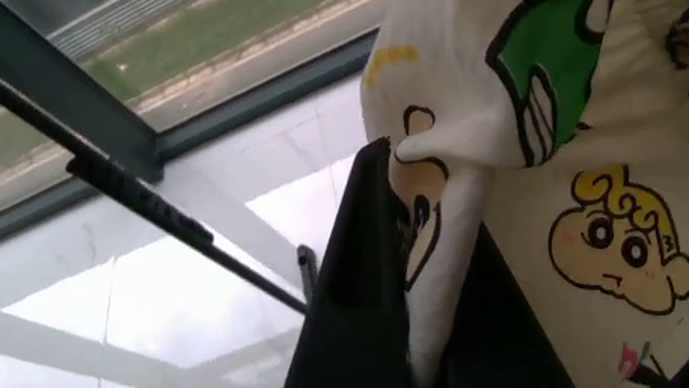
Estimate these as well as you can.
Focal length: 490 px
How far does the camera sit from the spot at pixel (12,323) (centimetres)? 146.1 centimetres
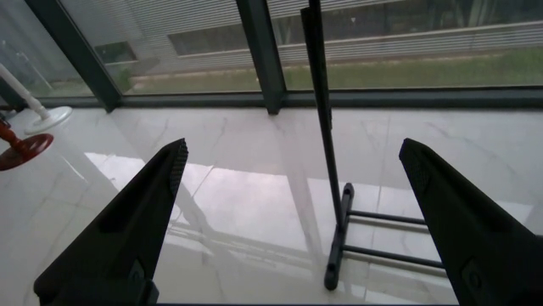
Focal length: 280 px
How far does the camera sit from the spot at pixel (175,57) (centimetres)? 151.3 centimetres
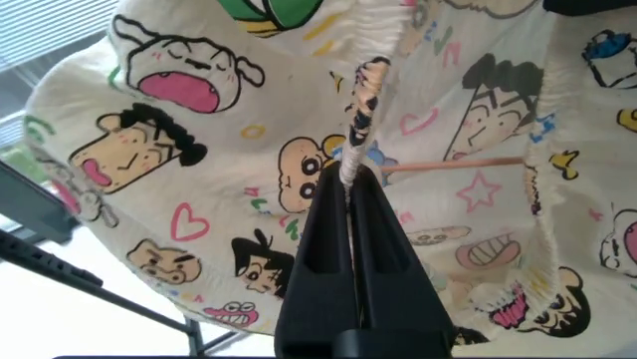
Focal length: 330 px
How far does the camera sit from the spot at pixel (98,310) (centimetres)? 110.2 centimetres
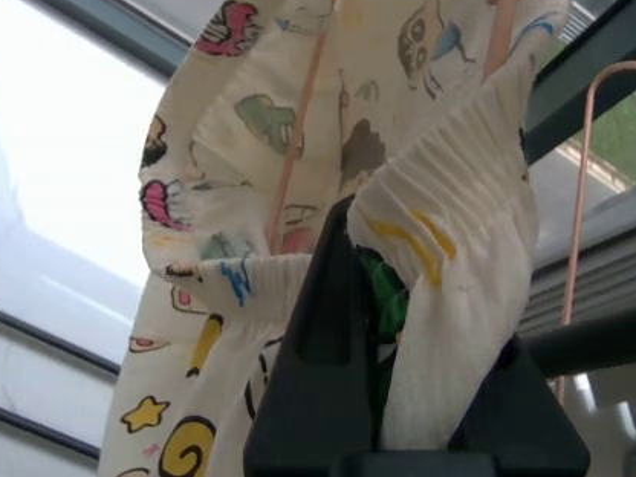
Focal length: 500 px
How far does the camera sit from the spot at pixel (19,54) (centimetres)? 95.8 centimetres
